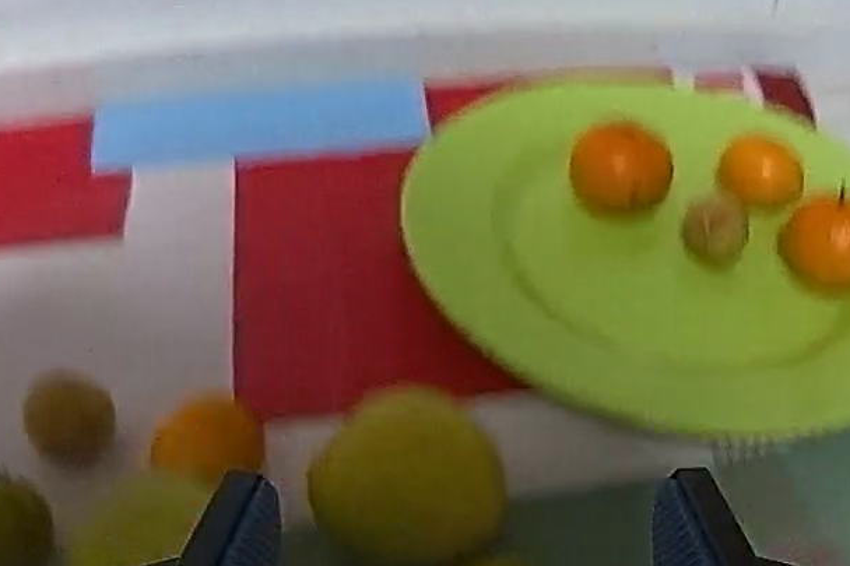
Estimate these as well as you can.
How far does the camera sit from the yellow-green fruit at <410, 488>? Reply in plain English.

About 202 mm.

Judging by the image, how wide do you think the yellow-green fruit at <410, 488> is? Reply in plain English.

It measures about 46 mm.

I'm trying to tell which is farther from the camera, the small brownish-green fruit at <69, 412> or the green plate. Reply in plain English.

Looks like the green plate.

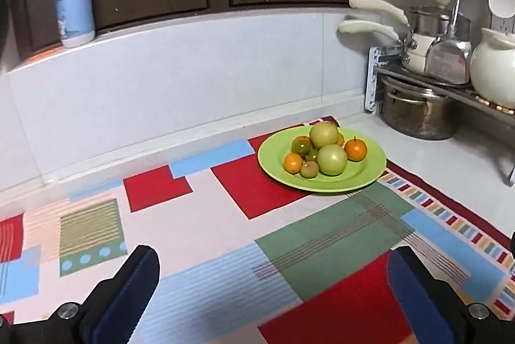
How far does the camera sit from the green plate? Reply in plain English.

About 468 mm.

Judging by the image, how wide do you think the green fruit at <332, 158> is? Reply in plain English.

It measures about 46 mm.

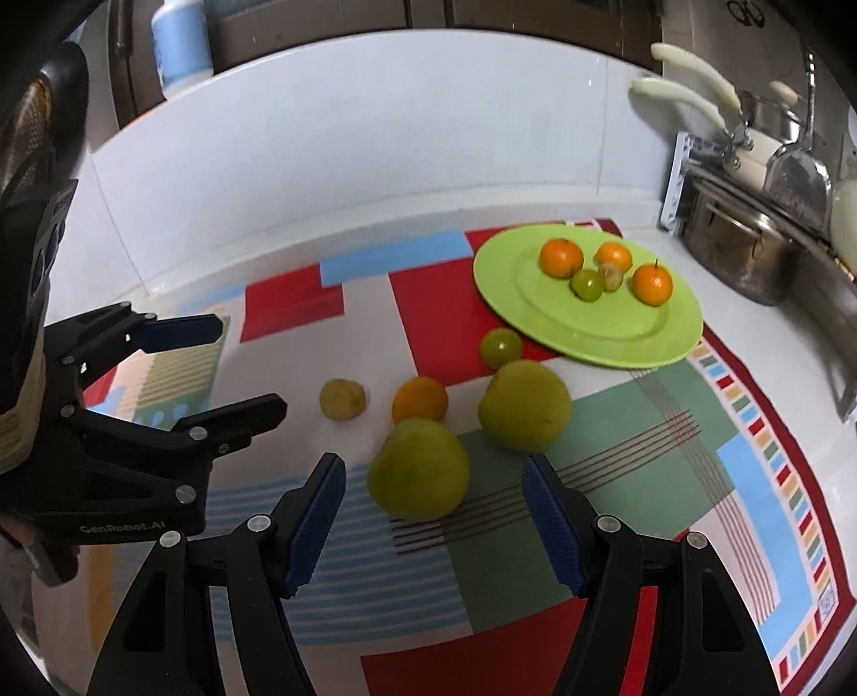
How far does the camera sit from the large yellow-green fruit at <418, 479>? Reply in plain English.

About 133 mm.

Judging by the image, how wide do you think the large yellow-green fruit at <418, 479> is? Reply in plain English.

It measures about 42 mm.

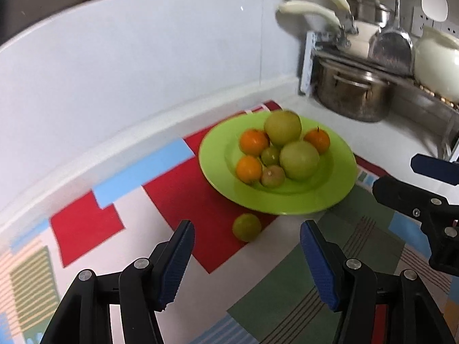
How far does the camera sit from the green fruit at <299, 158>? Reply in plain English.

About 236 mm.

